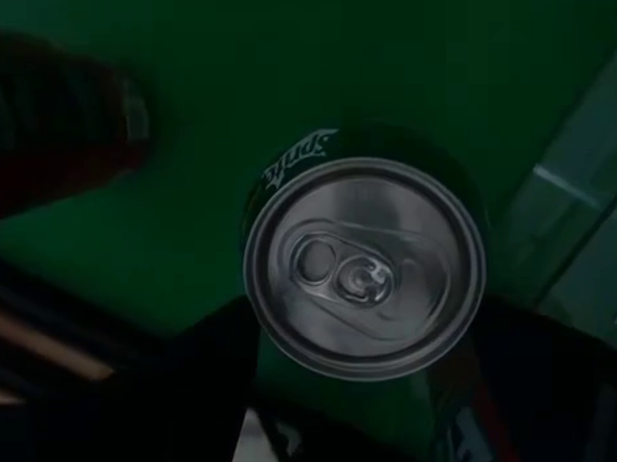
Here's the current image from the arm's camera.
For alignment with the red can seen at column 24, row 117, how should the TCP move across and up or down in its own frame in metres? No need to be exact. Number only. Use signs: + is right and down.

[-0.10, -0.05]

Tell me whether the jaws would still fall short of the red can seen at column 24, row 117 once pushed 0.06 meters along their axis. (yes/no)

No.

